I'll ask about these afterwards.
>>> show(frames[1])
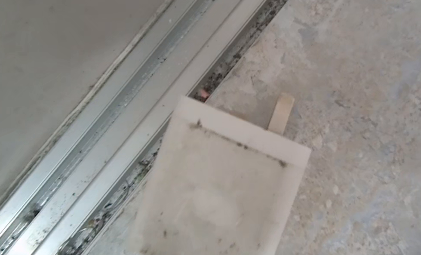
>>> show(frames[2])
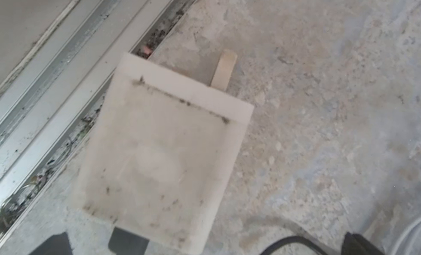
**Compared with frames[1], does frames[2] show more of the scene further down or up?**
Down.

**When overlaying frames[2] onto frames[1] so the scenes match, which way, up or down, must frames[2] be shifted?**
Down.

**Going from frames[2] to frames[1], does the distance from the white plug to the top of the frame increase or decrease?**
Increase.

